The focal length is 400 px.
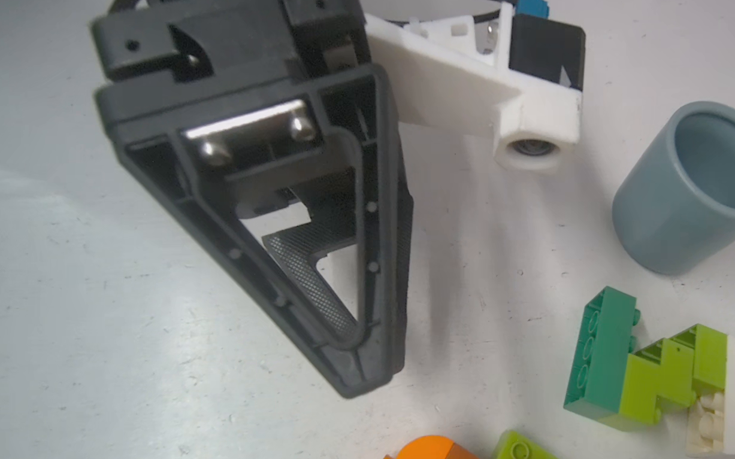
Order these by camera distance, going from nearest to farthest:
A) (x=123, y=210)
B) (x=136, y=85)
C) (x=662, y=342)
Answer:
1. (x=136, y=85)
2. (x=662, y=342)
3. (x=123, y=210)

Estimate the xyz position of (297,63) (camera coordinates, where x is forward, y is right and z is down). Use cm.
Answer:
(12.0, -1.6, -3.9)

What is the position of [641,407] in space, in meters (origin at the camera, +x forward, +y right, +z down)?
(0.166, 0.135, 0.082)

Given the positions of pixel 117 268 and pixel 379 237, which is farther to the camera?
pixel 117 268

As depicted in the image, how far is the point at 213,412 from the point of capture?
211mm

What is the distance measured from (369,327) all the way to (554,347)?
0.15 m

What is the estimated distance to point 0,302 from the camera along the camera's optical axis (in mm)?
244

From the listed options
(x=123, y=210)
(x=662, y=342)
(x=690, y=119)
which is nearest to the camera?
(x=662, y=342)

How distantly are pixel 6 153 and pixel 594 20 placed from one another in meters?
0.43

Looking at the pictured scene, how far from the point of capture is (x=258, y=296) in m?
0.12

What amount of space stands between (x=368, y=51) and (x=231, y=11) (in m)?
0.04

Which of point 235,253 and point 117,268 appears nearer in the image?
point 235,253

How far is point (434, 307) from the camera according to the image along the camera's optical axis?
229mm

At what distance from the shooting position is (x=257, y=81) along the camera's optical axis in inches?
4.62

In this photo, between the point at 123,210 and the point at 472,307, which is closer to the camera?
the point at 472,307

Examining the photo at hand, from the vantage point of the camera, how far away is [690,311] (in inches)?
8.66

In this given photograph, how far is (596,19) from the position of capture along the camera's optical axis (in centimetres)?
35.7

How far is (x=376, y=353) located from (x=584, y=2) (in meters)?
0.40

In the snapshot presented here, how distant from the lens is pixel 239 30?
12.2 cm

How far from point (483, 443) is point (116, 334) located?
190mm

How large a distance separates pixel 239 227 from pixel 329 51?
0.05 meters

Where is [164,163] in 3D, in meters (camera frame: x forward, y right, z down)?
(0.122, -0.048, -0.014)

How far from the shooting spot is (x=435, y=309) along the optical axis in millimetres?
228
